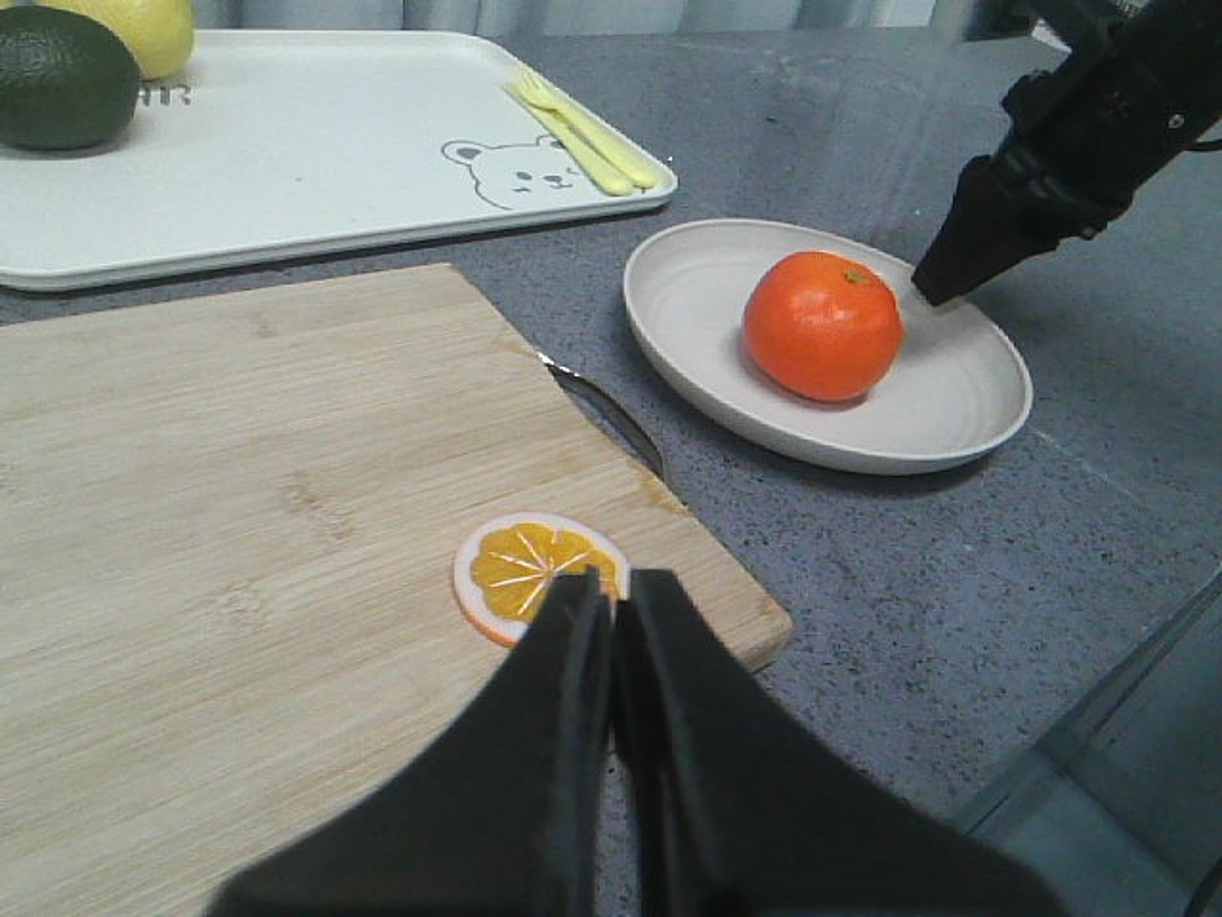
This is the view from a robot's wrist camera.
Estimate how far from the lens the plate seen at (951,400) is. Tell me briefly. 460 mm.
From the camera, how far is the orange seen at (821,316)? Tell me briefly. Roughly 405 mm.
Please work out how wide the orange seen at (821,316) is. Tell me briefly. It measures about 70 mm.
Calculate the distance from the orange seen at (821,316) to the plate seen at (951,400). Tell me briefly. It comes to 100 mm.
